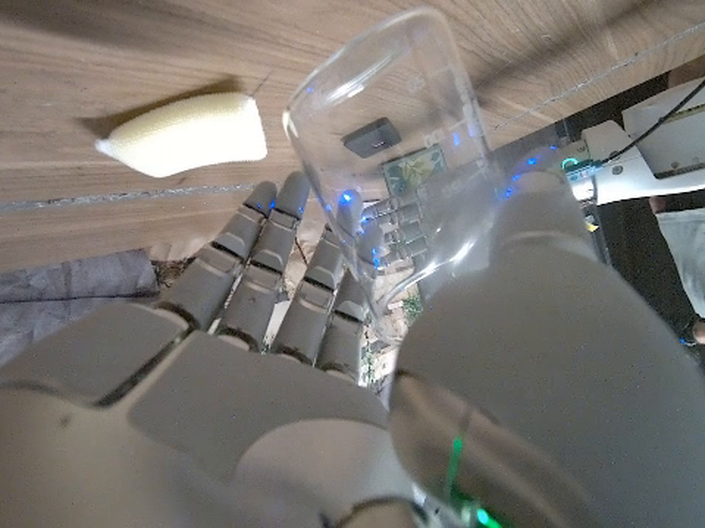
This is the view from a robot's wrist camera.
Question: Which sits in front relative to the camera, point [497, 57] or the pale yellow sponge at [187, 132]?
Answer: the pale yellow sponge at [187, 132]

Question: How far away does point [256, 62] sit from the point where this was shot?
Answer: about 20.1cm

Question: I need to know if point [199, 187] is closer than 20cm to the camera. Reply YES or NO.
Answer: NO

